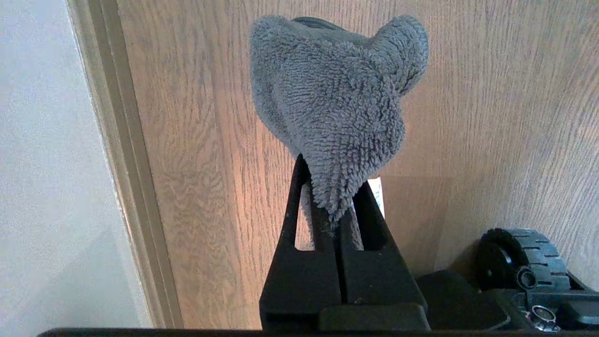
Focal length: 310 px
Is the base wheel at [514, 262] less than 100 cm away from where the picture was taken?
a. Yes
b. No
a
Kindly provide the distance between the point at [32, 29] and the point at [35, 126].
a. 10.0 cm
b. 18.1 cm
a
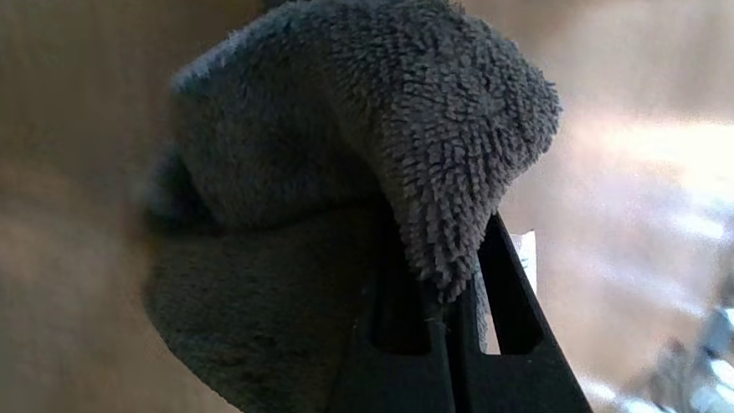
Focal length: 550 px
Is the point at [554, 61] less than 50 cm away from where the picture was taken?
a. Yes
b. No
a
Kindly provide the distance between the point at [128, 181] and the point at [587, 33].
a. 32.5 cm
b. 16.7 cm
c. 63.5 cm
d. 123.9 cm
a
